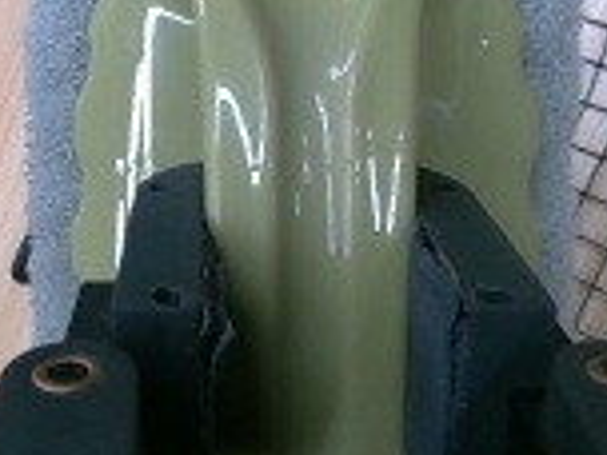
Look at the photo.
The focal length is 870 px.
From where the picture was taken, the point at (477, 289) is about 80 mm away.
From where the picture was taken, the pale green scrubber seen at (301, 109) is about 89 mm away.
From where the picture was taken, the point at (1, 25) is about 393 mm away.
From where the picture was taken, the point at (585, 157) is about 283 mm away.
From where the picture was taken, the point at (553, 81) is about 136 mm away.
From where the picture was taken, the point at (369, 261) is about 89 mm away.
Comparing how far the point at (177, 29) and the point at (505, 397) are from the camera, the nearer is the point at (505, 397).
